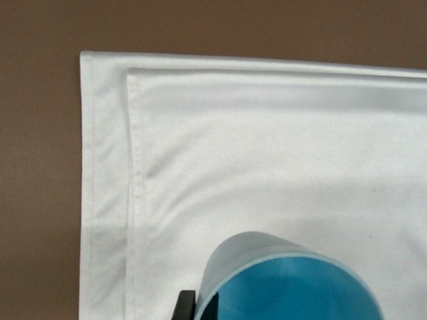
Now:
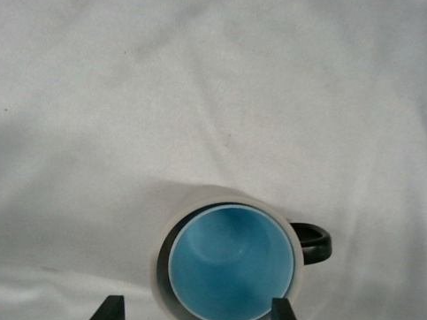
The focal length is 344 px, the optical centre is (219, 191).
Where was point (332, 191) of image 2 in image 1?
out of view
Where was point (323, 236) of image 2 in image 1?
out of view
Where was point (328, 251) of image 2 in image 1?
out of view
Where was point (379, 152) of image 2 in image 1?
out of view
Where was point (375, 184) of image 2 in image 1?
out of view
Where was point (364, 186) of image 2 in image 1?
out of view
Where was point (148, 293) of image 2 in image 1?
out of view
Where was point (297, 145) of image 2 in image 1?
out of view
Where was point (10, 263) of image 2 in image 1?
out of view
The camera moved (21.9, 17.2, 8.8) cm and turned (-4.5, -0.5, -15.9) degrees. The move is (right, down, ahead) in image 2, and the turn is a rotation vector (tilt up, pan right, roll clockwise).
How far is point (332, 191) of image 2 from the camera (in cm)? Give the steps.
Match in image 1: out of view, so can't triangulate
Depth ≈ 29.7 cm
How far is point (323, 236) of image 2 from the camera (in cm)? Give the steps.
Match in image 1: out of view, so can't triangulate
Depth ≈ 26.4 cm
